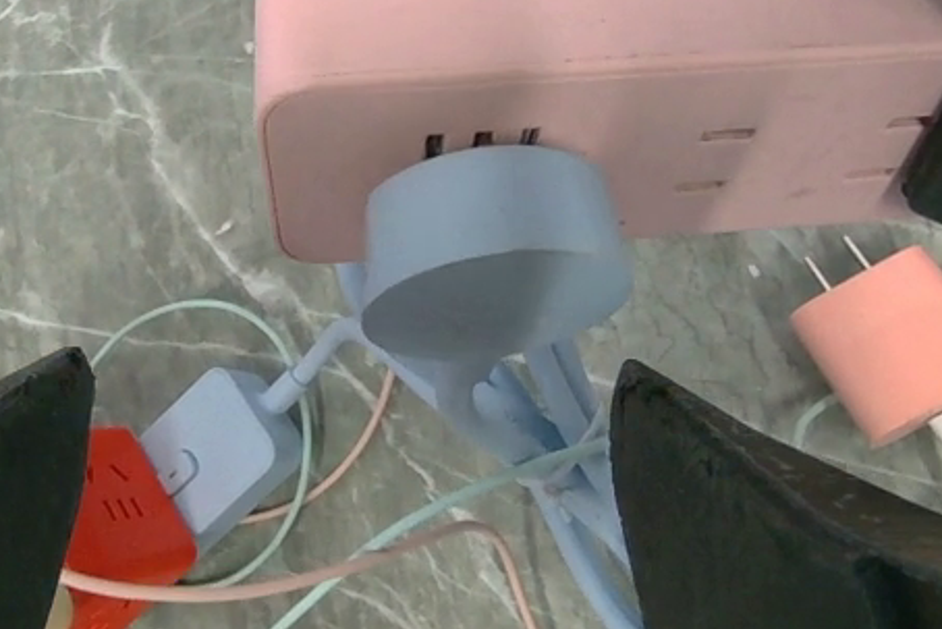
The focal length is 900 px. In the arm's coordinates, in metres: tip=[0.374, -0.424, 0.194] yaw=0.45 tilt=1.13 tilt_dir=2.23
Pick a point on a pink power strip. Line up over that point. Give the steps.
Pink power strip: at (735, 61)
Going straight down, the gripper lands at: (576, 417)
Error right in the picture ≈ 0.063 m
Error up in the picture ≈ 0.035 m
Picture right, in the arm's axes = (cos(yaw), sin(yaw)) = (cos(0.45), sin(0.45)) = (0.900, 0.435)
Picture up, in the arm's axes = (-sin(yaw), cos(yaw)) = (-0.435, 0.900)
Move = error right × picture right + error up × picture up = 0.063 × (0.900, 0.435) + 0.035 × (-0.435, 0.900) = (0.041, 0.059) m
Target = tip + move = (0.374, -0.424) + (0.041, 0.059) = (0.415, -0.365) m
Distance to move = √(0.041² + 0.059²) = 0.072 m
Lined up to begin with (within 0.02 m)? 0.072 ≥ 0.02, so no
